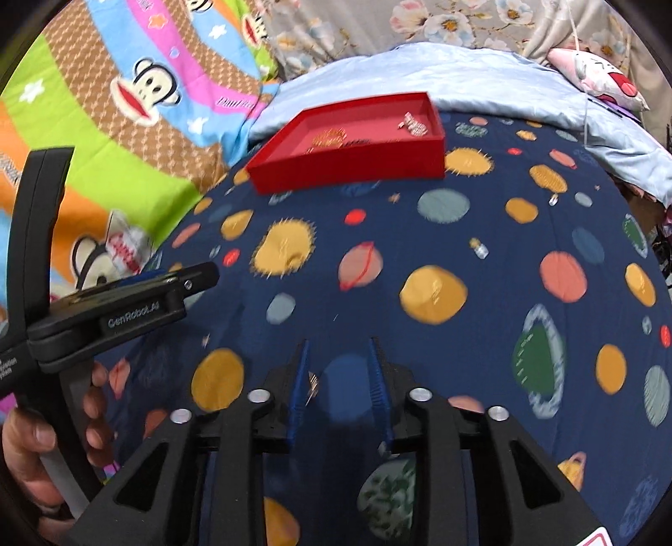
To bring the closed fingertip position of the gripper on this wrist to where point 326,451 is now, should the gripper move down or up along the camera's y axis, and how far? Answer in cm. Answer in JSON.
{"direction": "down", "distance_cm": 6.3}

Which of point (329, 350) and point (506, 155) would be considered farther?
point (506, 155)

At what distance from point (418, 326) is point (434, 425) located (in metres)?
0.107

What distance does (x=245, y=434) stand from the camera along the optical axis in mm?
58

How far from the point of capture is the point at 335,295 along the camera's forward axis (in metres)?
0.198

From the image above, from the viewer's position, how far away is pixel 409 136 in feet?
1.101

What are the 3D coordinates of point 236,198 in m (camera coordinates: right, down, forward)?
(-0.151, -0.126, 0.354)

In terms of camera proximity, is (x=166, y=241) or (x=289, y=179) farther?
(x=166, y=241)

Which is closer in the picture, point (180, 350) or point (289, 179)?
point (180, 350)

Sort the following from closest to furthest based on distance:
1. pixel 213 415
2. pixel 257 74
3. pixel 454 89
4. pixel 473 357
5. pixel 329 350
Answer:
pixel 213 415, pixel 473 357, pixel 329 350, pixel 454 89, pixel 257 74

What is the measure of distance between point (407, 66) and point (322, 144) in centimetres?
62.9

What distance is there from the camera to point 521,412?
0.109m

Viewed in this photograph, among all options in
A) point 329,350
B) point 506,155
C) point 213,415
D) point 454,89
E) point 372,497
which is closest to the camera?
point 213,415

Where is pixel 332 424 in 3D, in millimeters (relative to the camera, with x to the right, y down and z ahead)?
(-3, 86, 141)

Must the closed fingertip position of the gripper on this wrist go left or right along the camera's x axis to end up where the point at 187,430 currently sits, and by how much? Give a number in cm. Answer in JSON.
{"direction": "left", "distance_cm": 4.4}

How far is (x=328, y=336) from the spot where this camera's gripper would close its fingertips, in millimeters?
51

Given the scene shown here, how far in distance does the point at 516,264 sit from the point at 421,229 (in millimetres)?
88

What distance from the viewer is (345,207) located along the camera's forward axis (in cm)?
26.1

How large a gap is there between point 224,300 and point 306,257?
8.7 centimetres

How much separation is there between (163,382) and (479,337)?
261 mm

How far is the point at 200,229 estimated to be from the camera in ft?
1.073

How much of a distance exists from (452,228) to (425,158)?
8.6cm

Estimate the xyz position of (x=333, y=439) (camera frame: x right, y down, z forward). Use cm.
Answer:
(-0.3, 9.3, 13.5)

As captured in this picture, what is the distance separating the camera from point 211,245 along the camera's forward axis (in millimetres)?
291

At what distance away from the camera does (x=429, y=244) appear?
0.668 feet

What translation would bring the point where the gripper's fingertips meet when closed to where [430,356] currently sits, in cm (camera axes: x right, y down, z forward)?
(5.7, 0.9, 2.1)

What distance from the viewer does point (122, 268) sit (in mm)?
305
